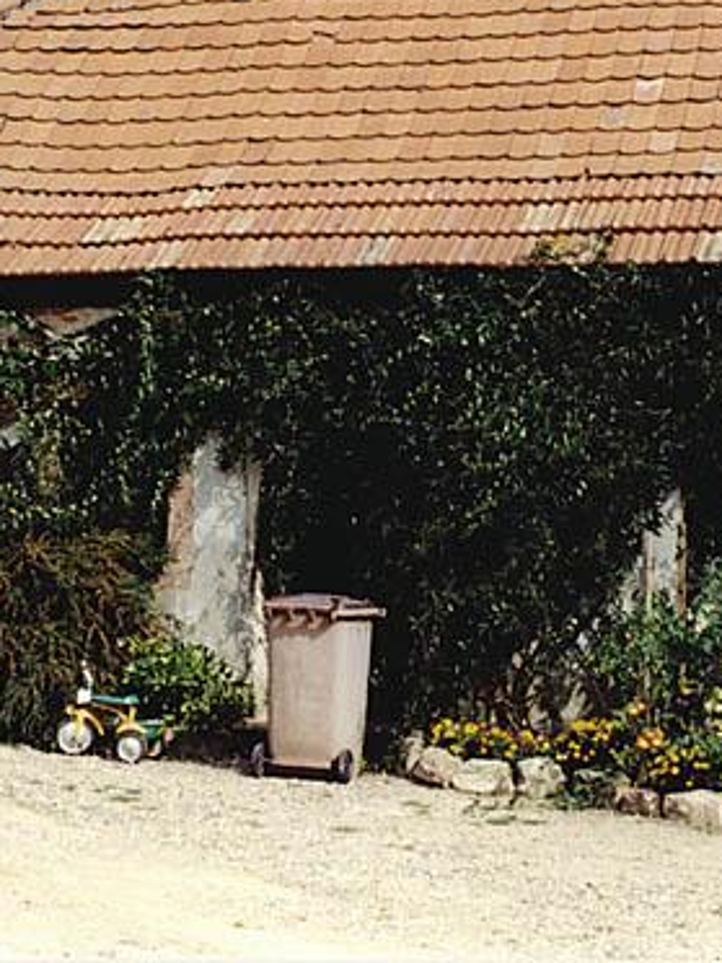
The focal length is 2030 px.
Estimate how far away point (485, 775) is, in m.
10.586
